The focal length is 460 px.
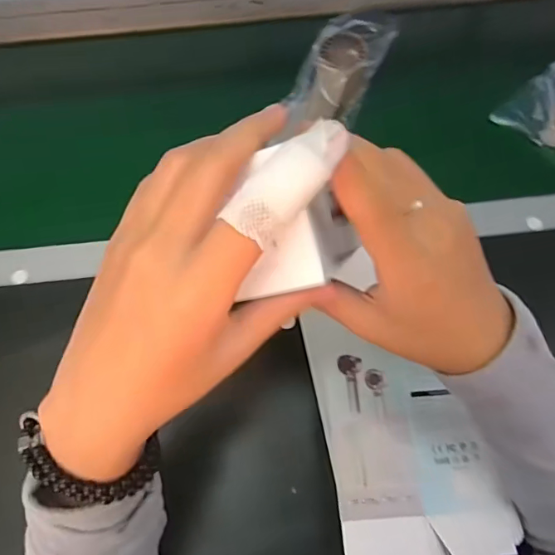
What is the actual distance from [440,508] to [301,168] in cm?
28.3

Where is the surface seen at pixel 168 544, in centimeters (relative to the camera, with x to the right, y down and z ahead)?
(-9.7, 23.8, 40.4)

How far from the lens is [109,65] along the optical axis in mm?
763

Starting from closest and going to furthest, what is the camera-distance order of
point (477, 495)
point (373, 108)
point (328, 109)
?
point (477, 495)
point (328, 109)
point (373, 108)

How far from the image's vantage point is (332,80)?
506mm

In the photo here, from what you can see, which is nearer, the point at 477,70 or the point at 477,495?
the point at 477,495

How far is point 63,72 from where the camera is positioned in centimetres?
74.9

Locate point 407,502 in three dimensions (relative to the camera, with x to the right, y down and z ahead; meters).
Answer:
(0.091, 0.158, 0.323)

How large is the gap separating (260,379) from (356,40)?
0.379m

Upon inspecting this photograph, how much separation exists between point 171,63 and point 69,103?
0.181 m

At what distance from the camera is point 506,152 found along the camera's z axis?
59.7 centimetres

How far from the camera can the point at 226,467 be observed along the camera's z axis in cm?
45.0

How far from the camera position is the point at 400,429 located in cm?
34.3

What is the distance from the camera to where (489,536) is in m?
0.317

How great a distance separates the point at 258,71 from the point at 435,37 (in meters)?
0.288

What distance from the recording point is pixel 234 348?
0.641ft

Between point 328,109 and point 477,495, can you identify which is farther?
point 328,109

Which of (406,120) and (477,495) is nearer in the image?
(477,495)

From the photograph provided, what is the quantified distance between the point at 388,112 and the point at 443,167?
4.52 inches

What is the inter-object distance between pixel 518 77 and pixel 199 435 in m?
0.583

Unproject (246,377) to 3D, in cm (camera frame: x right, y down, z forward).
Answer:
(-3.2, 10.3, 46.9)

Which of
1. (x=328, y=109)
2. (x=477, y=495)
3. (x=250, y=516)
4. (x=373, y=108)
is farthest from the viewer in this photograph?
(x=373, y=108)

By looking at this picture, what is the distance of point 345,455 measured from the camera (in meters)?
0.335
